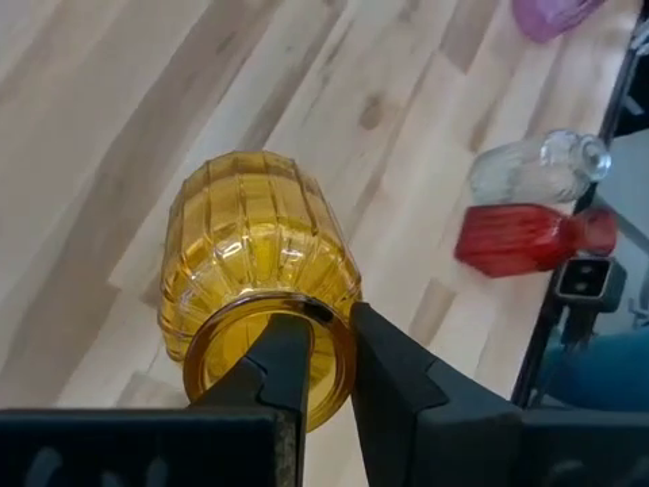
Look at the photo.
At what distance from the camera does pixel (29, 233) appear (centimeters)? 25.2 centimeters
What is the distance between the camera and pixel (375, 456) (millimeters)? 82 millimeters
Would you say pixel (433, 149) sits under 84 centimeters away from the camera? Yes
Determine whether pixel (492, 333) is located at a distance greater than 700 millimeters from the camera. No
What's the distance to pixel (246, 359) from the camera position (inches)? 2.9 inches
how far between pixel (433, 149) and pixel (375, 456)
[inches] 13.9 inches
